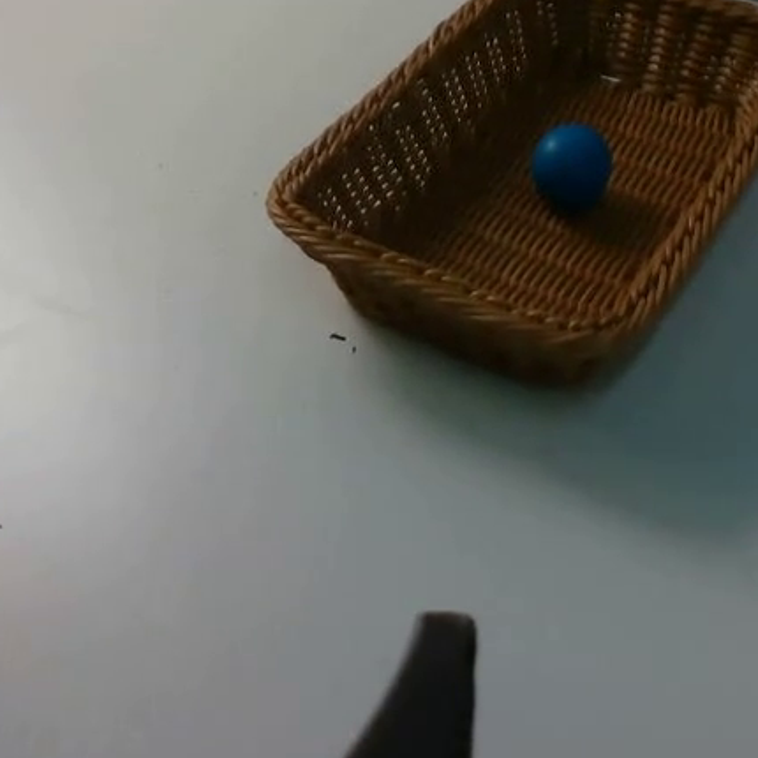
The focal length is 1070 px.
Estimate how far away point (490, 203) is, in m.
0.587
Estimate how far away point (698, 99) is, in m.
0.640
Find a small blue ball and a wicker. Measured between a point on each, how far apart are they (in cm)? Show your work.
Small blue ball: pixel (570, 156), depth ≈ 56.0 cm
Wicker: pixel (413, 200), depth ≈ 58.7 cm
Gap in the image plane ≈ 8.5 cm
Depth gap = 58.7 − 56.0 = 2.7 cm
Total distance = √(gap in the image plane² + depth gap²) = √(8.5² + 2.7²) = 8.9 cm
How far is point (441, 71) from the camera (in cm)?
59.1
